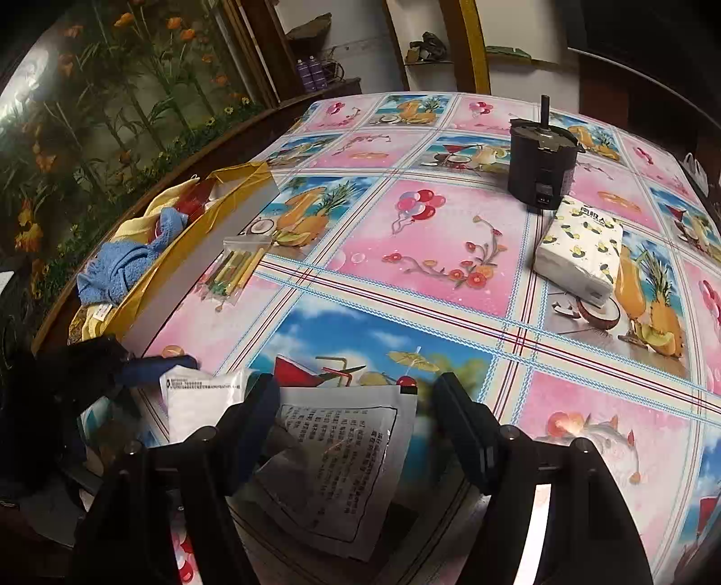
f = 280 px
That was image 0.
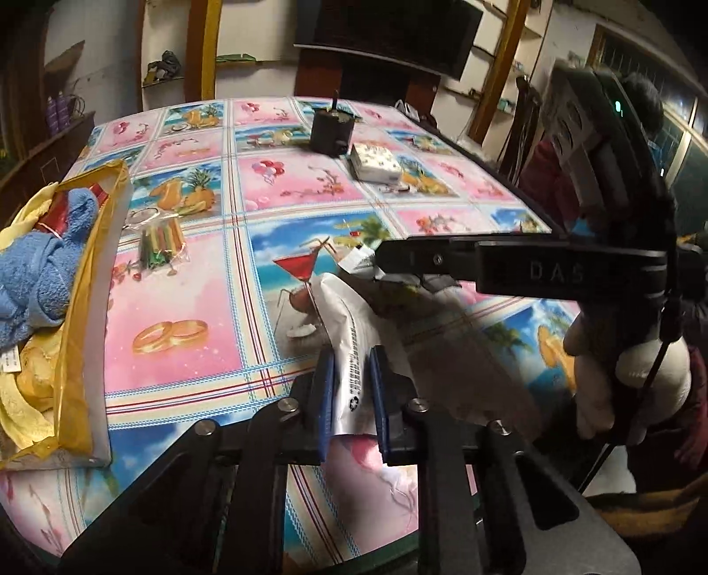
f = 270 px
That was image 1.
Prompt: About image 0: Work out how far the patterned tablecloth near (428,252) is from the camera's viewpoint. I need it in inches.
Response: It's 7.0 in away.

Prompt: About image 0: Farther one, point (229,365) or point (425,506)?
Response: That would be point (229,365).

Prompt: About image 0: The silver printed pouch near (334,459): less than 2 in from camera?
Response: Nope.

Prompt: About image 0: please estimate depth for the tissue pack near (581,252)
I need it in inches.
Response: About 4.6 in from the camera.

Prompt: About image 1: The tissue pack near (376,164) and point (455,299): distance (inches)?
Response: Roughly 7.3 in.

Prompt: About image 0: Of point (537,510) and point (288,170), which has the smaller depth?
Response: That's point (537,510).

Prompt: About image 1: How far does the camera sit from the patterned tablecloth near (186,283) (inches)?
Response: Roughly 6.6 in from the viewpoint.

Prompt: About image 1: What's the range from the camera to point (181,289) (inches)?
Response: The camera is 6.4 in from point (181,289).

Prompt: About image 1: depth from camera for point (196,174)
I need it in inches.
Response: Maybe 10.5 in.

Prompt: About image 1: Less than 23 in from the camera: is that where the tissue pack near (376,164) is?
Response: Yep.

